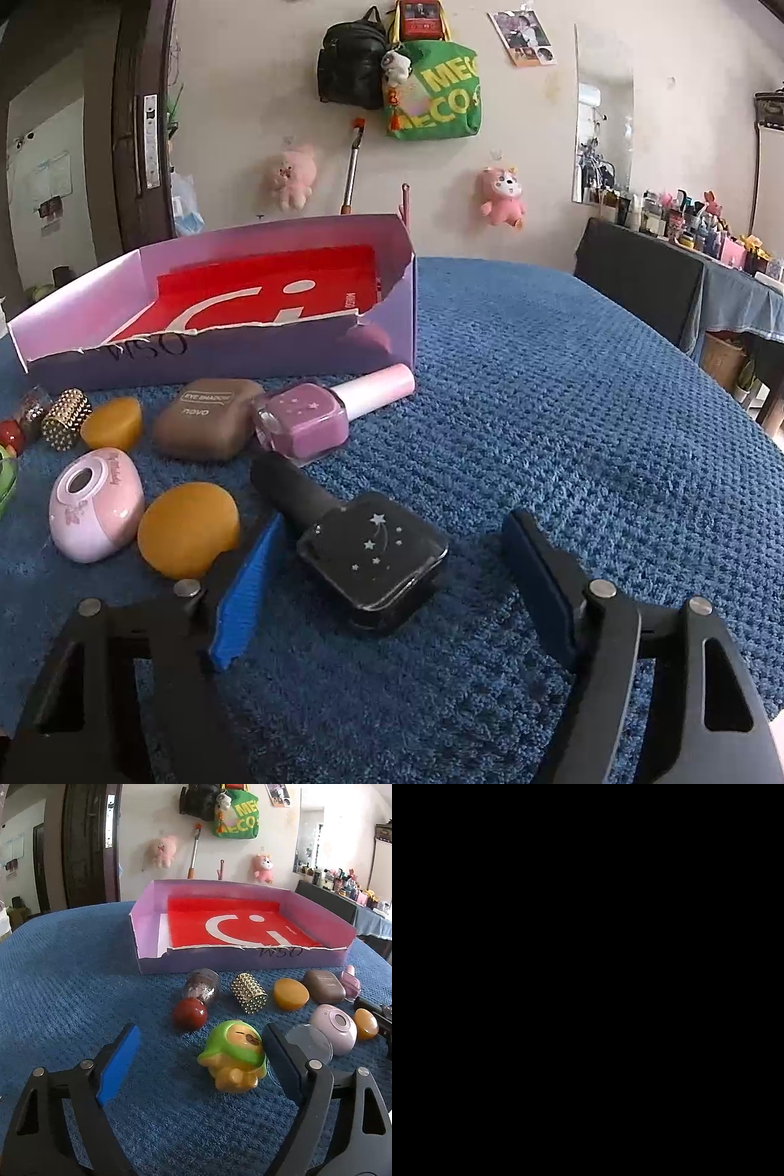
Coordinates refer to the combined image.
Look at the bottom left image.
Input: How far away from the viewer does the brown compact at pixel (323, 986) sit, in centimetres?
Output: approximately 17.0 centimetres
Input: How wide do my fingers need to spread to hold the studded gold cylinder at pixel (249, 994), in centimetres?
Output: approximately 2.4 centimetres
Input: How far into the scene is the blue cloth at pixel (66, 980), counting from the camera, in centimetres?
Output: approximately 17.8 centimetres
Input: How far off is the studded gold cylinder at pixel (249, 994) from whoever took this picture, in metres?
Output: approximately 0.151 metres
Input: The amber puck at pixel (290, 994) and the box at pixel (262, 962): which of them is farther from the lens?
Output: the box
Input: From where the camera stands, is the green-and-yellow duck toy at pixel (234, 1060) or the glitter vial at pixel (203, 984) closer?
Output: the green-and-yellow duck toy
